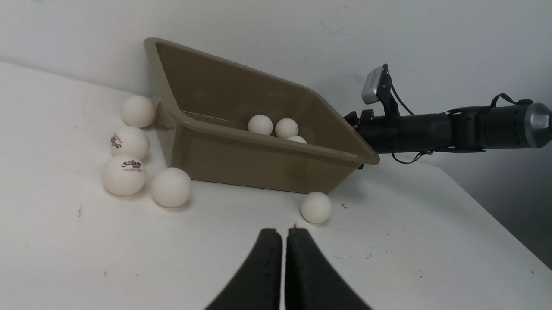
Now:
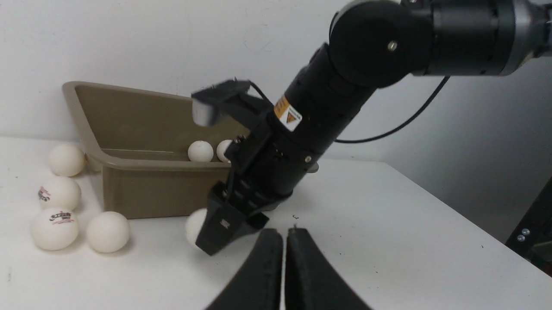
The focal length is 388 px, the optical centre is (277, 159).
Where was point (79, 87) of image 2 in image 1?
[160, 44]
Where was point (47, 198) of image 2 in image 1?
[119, 145]
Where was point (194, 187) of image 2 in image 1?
[256, 159]
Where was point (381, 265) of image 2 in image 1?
[427, 270]
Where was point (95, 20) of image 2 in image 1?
out of view
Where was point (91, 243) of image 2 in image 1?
[154, 194]
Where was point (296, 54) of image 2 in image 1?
[373, 41]
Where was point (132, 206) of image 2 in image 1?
[196, 167]
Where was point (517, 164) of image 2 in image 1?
out of view
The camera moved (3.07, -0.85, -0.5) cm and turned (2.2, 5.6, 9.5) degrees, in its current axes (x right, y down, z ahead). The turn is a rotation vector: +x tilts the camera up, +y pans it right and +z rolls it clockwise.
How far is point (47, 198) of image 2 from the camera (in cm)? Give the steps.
In image 1: (119, 145)
Lens distortion: small
With the camera's turn undone = (119, 145) rotated by (-2.2, -5.6, -9.5) degrees = (74, 190)
Parallax in x = 74 - 47 = 27 px
Pixels from centre = 74 - 277 = -203 px
Depth = (focal length × move right - pixels from centre × move ahead) / parallax = (388 × 3.07 - (-203) × (-0.5)) / 27 = (1191.16 - 101.5) / 27 = 1089.66 / 27 = 40.4 cm
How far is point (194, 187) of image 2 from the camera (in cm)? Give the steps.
In image 1: (256, 159)
Lens distortion: small
With the camera's turn undone = (256, 159) rotated by (-2.2, -5.6, -9.5) degrees = (219, 181)
Parallax in x = 219 - 194 = 25 px
Pixels from centre = 219 - 277 = -58 px
Depth = (focal length × move right - pixels from centre × move ahead) / parallax = (388 × 3.07 - (-58) × (-0.5)) / 25 = (1191.16 - 29) / 25 = 1162.16 / 25 = 46.5 cm
